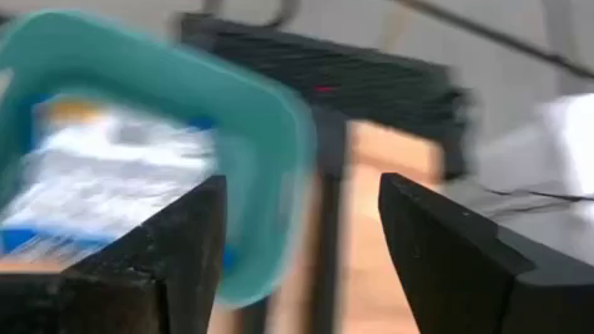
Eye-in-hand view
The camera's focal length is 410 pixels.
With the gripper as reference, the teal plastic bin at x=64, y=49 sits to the left.
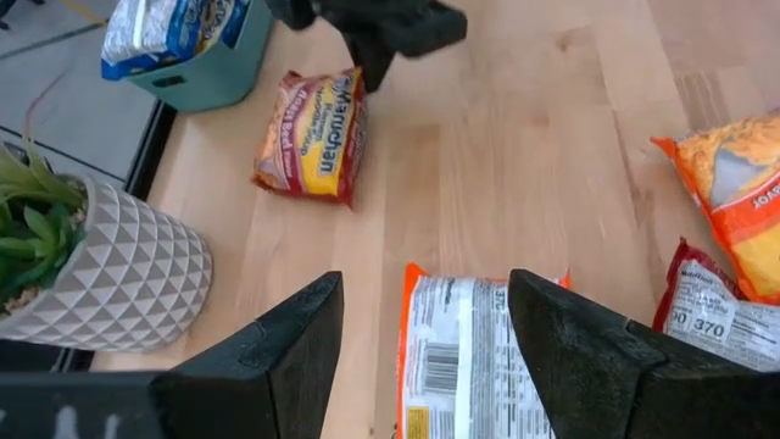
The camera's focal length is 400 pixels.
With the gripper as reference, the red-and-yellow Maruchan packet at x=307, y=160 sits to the left.
